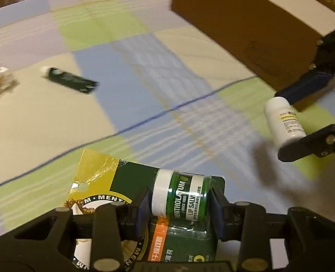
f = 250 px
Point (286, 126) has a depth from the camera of 19 cm.
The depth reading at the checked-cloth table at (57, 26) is 38 cm.
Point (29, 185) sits 21 cm from the camera.
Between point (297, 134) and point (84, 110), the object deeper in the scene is point (84, 110).
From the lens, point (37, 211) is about 19 cm away.
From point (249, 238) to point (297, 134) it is 13 cm.
